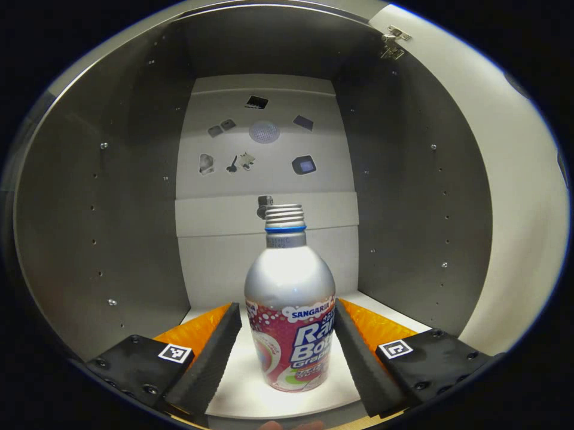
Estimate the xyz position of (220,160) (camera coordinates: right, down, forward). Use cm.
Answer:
(-12.8, -12.0, 34.3)

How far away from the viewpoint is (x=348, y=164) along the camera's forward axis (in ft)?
1.273

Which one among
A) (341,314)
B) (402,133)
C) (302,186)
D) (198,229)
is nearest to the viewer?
(341,314)

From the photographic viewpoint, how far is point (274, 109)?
1.214ft

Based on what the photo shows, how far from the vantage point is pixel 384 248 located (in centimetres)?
29.1

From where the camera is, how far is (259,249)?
329 millimetres

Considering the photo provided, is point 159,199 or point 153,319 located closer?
point 153,319

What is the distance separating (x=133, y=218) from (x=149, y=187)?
0.213ft

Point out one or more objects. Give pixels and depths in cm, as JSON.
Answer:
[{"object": "silver bottle", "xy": [289, 310], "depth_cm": 9.9}]

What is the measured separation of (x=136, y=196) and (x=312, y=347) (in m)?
0.252

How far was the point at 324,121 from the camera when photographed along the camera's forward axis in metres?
0.389

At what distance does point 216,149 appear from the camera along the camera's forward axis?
343mm

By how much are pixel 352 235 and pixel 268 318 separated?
298 mm

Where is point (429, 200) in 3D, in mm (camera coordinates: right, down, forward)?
(180, -21, 195)

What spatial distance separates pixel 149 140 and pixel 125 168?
0.078 m

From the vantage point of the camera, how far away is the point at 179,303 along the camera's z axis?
0.264 meters

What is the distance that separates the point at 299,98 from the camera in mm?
383

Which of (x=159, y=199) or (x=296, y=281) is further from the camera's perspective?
(x=159, y=199)
